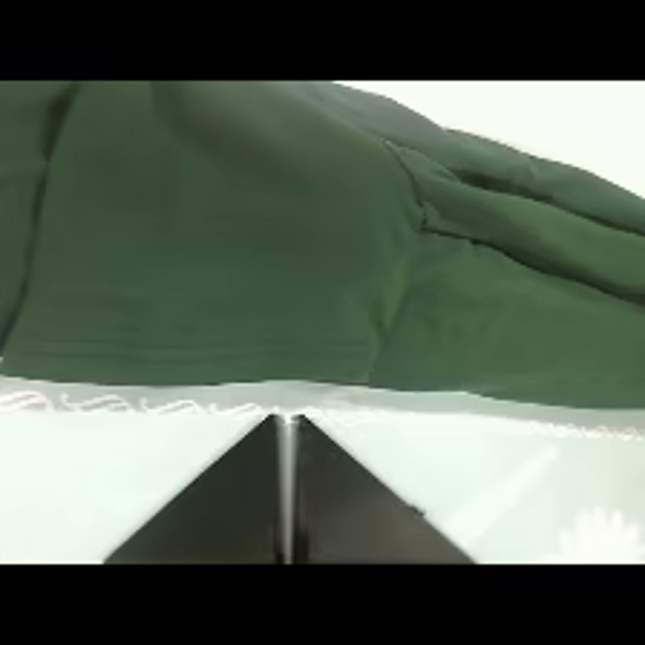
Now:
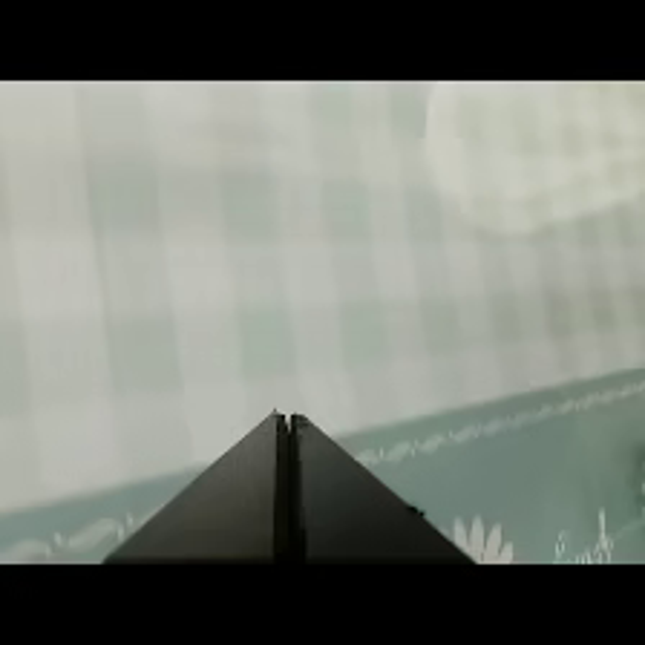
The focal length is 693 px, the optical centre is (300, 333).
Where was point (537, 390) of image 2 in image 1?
out of view
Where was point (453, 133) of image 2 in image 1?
out of view
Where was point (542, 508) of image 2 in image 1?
out of view
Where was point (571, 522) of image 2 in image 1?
out of view
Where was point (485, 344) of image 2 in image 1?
out of view
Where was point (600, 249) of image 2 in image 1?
out of view
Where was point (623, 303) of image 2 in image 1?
out of view
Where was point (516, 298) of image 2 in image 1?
out of view
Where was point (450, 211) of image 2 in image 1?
out of view
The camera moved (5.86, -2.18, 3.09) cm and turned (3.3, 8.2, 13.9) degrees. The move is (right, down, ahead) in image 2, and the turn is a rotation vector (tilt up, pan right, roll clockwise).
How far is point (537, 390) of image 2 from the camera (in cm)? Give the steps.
Same point in image 1: out of view, so can't triangulate
Depth by eye: about 54.7 cm
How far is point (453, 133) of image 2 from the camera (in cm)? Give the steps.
Same point in image 1: out of view, so can't triangulate
Depth by eye: about 53.1 cm
